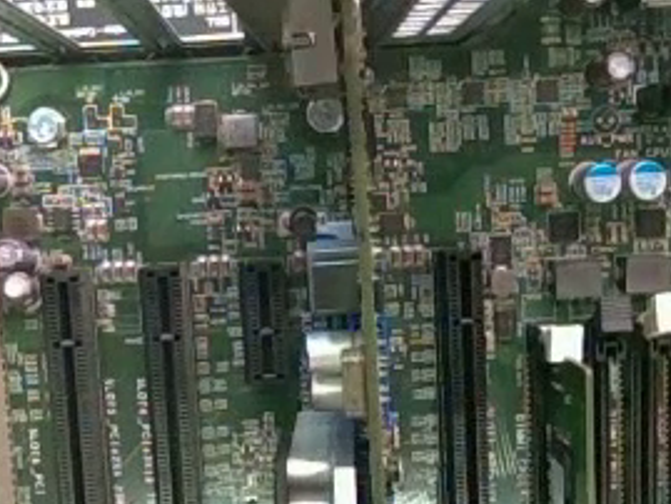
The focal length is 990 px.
The distance from the surface at (532, 497) to the green motherboard seen at (143, 173) is 4.3 inches.
The camera's distance to the green motherboard seen at (143, 173) comes out to 8.1 inches.
Measured from the camera, the surface at (510, 268) is 8.3 inches away.
The straight-line distance between the surface at (457, 280) and the surface at (510, 268) is 0.5 inches.
The distance between the lens and the surface at (532, 497) is 8.4 inches.
In this image, the depth of the surface at (263, 41) is roughly 7.4 inches.
The distance from the camera to the surface at (457, 280) is 8.2 inches.
